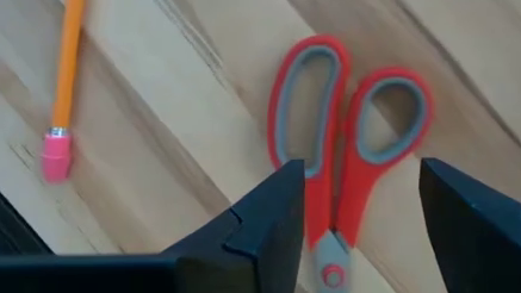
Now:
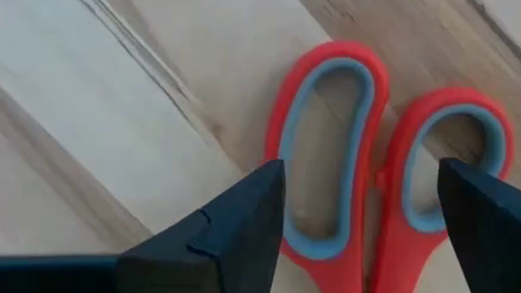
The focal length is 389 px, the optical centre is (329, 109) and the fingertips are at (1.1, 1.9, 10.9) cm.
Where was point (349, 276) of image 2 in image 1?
[322, 194]
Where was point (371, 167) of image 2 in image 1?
[337, 119]
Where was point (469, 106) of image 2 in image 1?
[403, 79]
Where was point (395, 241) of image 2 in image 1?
[352, 171]
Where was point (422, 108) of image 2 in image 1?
[371, 79]
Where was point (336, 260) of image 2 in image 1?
[313, 180]
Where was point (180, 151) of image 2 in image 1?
[217, 105]
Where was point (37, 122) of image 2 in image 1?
[132, 86]
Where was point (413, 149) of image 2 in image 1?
[365, 107]
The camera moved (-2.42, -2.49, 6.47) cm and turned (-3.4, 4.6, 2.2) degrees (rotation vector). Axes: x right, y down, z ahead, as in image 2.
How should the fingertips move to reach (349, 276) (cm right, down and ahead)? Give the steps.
Match in image 1: (322, 194)
Lens distortion: small
With the camera's turn undone = (322, 194) rotated by (3.4, -4.6, -2.2) degrees = (294, 171)
Parallax in y = 171 - 276 = -105 px
Pixels from centre = 171 - 109 = 62 px
Depth = (focal length × move down - pixels from centre × move ahead) / parallax = (389 × (-2.49) - 62 × 6.47) / (-105) = (-968.61 - 401.14) / (-105) = -1369.75 / (-105) = 13.0 cm
Right of the camera = (x - centre x) × depth / focal length = (349 - 329) × 13.0 / 389 = 0.7 cm
Down from the camera = (y - centre y) × depth / focal length = (276 - 109) × 13.0 / 389 = 5.6 cm
From the fingertips = (right, down, depth) - fingertips = (0.7, 5.6, 13.0) - (1.1, 1.9, 10.9) = (-0.4, 3.7, 2.1) cm
Between the fingers? no
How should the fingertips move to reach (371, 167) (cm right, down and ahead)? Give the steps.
Match in image 1: (337, 119)
Lens distortion: small
With the camera's turn undone = (337, 119) rotated by (3.4, -4.6, -2.2) degrees = (306, 96)
Parallax in y = 96 - 167 = -71 px
Pixels from centre = 96 - 109 = -13 px
Depth = (focal length × move down - pixels from centre × move ahead) / parallax = (389 × (-2.49) - (-13) × 6.47) / (-71) = (-968.61 - (-84.11)) / (-71) = -884.5 / (-71) = 12.5 cm
Right of the camera = (x - centre x) × depth / focal length = (371 - 329) × 12.5 / 389 = 1.3 cm
Down from the camera = (y - centre y) × depth / focal length = (167 - 109) × 12.5 / 389 = 1.9 cm
From the fingertips = (right, down, depth) - fingertips = (1.3, 1.9, 12.5) - (1.1, 1.9, 10.9) = (0.2, 0.0, 1.6) cm
Between the fingers? maybe
